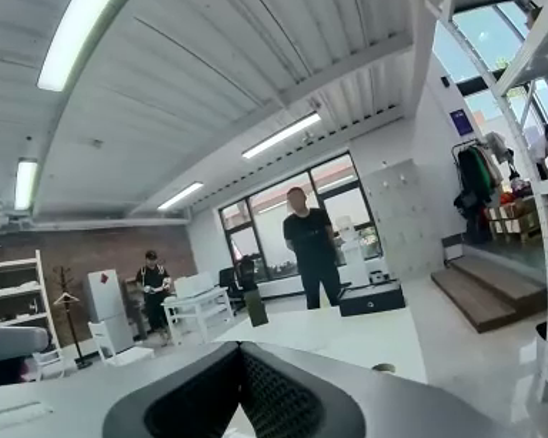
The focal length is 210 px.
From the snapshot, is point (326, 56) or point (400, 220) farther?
point (400, 220)

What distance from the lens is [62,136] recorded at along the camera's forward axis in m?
1.443

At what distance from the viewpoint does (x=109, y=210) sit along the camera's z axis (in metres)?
3.885

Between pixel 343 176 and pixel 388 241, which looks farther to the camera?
pixel 343 176

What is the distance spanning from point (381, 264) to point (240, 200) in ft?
10.918

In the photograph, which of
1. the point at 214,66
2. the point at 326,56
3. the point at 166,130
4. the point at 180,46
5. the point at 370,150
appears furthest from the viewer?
the point at 370,150

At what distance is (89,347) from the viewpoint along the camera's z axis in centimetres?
267.4

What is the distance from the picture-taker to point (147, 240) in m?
4.681

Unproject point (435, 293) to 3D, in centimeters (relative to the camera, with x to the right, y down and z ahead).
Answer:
(206.7, 88.4, 236.3)

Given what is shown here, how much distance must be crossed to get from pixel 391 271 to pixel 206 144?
11.634 ft

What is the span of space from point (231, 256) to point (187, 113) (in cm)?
374.2

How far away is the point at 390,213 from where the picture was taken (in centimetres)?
339.8

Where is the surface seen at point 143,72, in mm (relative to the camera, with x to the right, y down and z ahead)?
(-1113, -1353, 1526)

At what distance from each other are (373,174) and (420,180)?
2.494 ft

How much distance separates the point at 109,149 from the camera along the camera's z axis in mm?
2247

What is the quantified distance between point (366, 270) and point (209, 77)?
11.630ft

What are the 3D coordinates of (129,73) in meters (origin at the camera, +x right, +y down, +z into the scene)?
(-1.222, -1.327, 1.462)

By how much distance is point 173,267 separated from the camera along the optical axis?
16.588 feet

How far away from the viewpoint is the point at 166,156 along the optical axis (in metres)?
2.993

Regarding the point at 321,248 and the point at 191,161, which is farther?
the point at 191,161

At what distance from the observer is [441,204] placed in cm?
337.8

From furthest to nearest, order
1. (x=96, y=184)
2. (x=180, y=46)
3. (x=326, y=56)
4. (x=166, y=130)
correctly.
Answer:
(x=96, y=184)
(x=166, y=130)
(x=326, y=56)
(x=180, y=46)

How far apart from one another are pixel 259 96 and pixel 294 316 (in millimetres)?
2496
